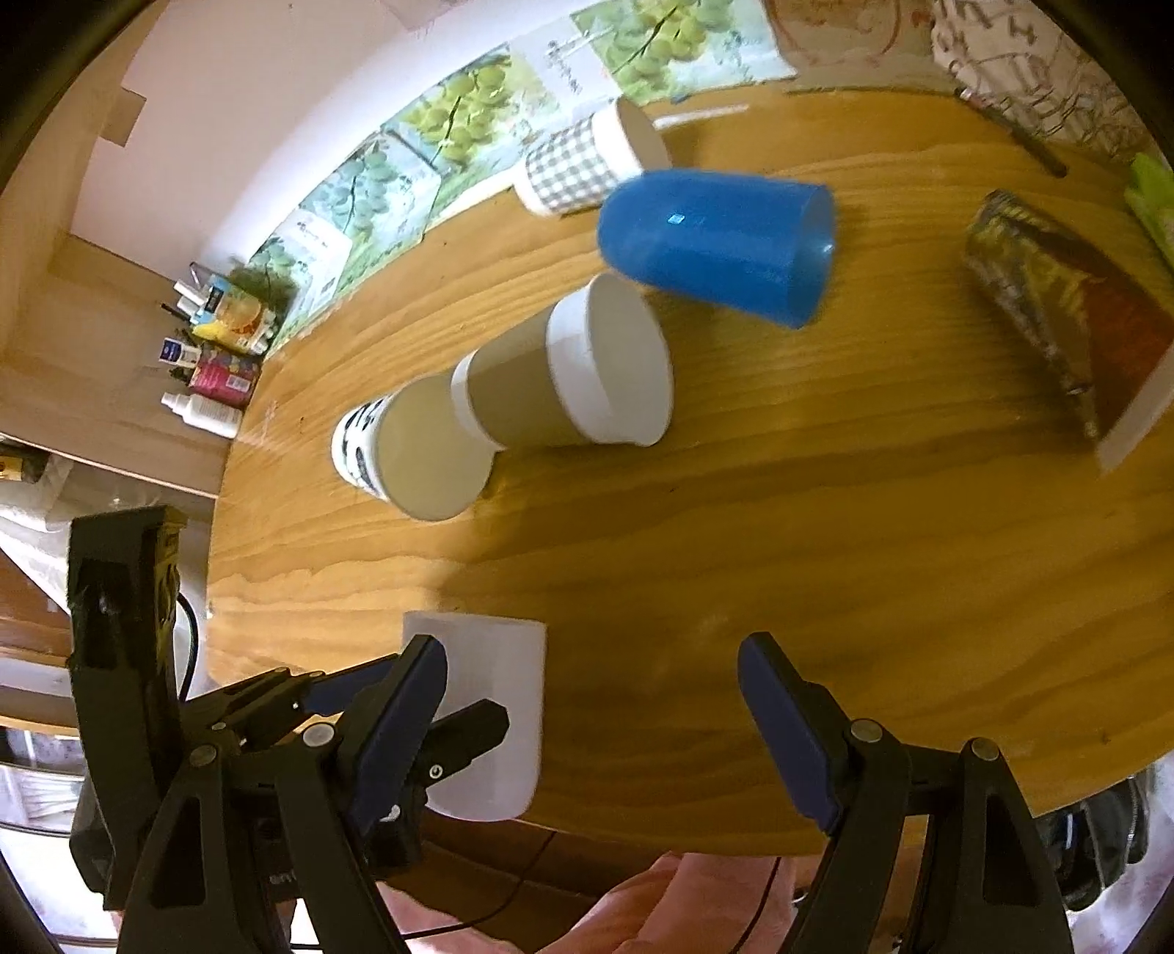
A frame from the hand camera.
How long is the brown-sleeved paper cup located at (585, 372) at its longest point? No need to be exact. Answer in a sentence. End to end, the brown-sleeved paper cup located at (585, 372) spans about 4 in.
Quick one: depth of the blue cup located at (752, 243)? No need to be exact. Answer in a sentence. The blue cup located at (752, 243) sits 6 in from the camera.
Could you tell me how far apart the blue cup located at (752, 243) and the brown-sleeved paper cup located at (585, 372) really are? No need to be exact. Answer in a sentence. In the real scene, the blue cup located at (752, 243) and the brown-sleeved paper cup located at (585, 372) are separated by 3 in, point to point.
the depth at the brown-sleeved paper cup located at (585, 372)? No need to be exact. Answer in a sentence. The brown-sleeved paper cup located at (585, 372) has a depth from the camera of 6 in.
